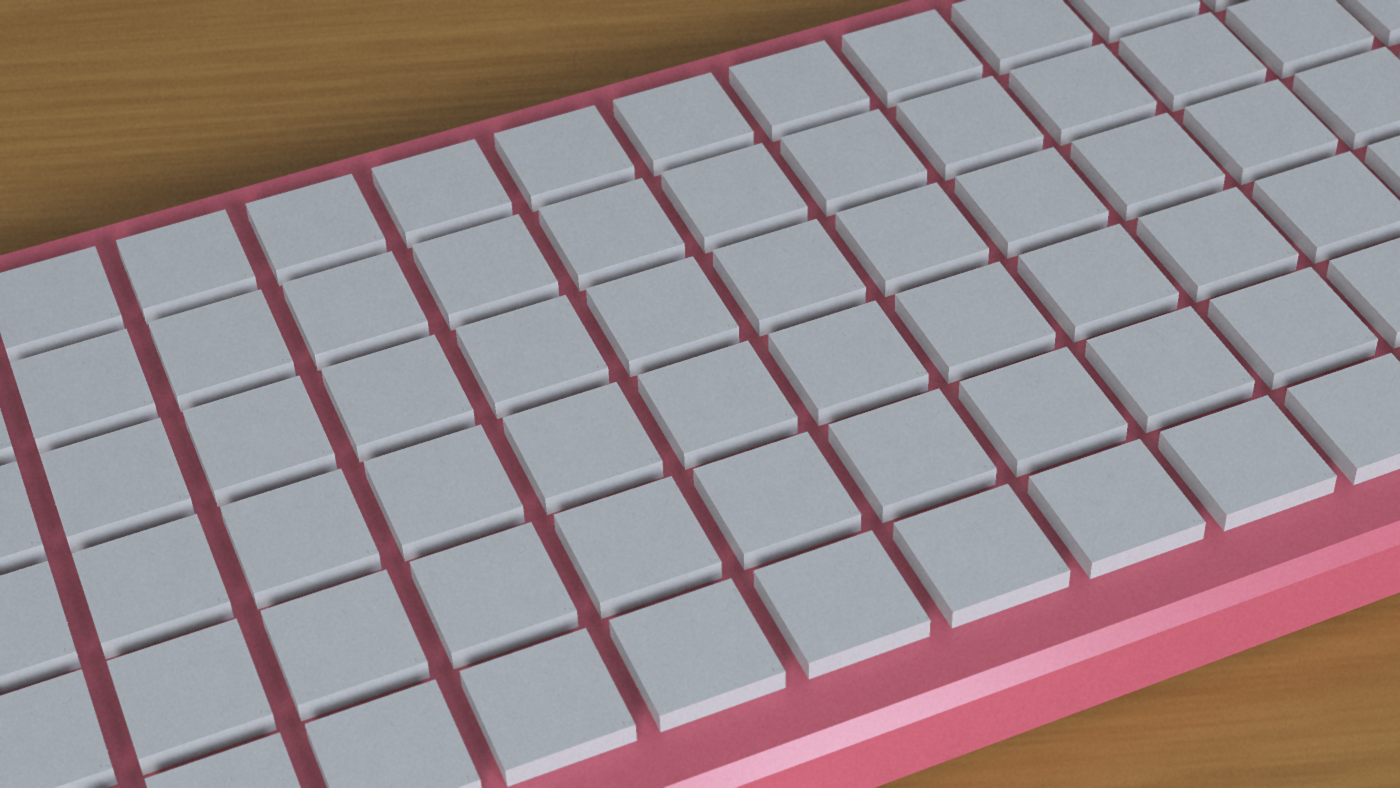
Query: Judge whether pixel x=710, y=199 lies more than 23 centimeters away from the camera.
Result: yep
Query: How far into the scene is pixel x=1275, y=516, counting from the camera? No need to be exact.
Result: approx. 31 centimeters
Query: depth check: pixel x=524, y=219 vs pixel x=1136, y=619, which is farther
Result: pixel x=524, y=219
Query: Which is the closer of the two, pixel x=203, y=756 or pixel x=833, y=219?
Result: pixel x=203, y=756
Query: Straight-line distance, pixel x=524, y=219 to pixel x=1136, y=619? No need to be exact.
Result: approx. 11 centimeters
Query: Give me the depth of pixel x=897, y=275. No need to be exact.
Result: approx. 34 centimeters
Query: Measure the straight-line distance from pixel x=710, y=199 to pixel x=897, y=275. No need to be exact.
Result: approx. 3 centimeters
